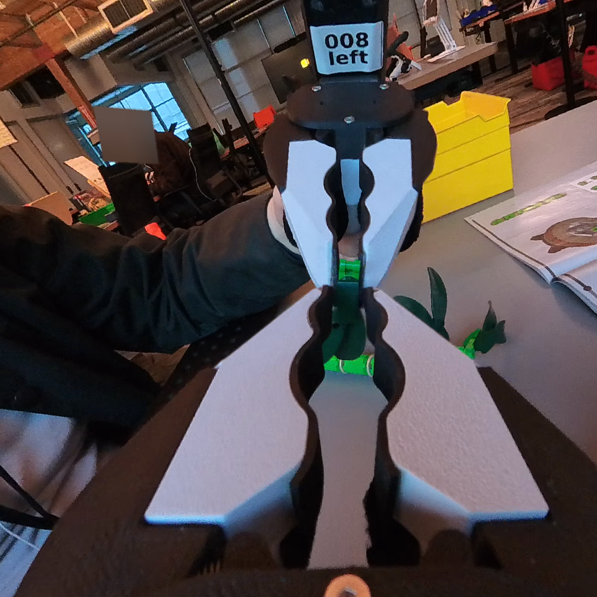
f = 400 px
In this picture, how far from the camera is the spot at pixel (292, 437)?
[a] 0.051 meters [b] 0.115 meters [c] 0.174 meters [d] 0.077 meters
[d] 0.077 meters
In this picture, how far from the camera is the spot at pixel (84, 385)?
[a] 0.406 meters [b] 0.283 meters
[a] 0.406 meters
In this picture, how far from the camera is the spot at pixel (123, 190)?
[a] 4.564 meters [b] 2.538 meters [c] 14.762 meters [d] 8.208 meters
[b] 2.538 meters
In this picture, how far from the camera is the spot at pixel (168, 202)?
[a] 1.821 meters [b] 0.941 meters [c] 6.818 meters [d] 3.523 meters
[d] 3.523 meters
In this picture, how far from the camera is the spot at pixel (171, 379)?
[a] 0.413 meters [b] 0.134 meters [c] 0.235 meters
[a] 0.413 meters
